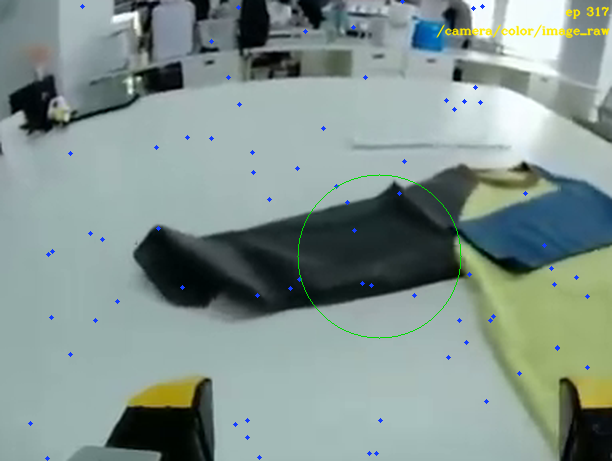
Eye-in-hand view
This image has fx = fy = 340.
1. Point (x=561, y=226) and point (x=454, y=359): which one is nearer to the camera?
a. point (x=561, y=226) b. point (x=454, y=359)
b. point (x=454, y=359)
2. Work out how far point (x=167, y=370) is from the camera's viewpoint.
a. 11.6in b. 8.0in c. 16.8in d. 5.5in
b. 8.0in
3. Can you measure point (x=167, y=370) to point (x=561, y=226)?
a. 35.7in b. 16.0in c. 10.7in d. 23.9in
b. 16.0in
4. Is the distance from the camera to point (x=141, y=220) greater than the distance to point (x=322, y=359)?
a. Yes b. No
a. Yes
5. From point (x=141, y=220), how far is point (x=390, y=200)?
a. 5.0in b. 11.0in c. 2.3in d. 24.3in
b. 11.0in
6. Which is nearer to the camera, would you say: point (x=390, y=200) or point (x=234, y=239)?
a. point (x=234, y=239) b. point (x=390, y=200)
a. point (x=234, y=239)
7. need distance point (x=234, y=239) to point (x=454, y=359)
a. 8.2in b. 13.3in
a. 8.2in
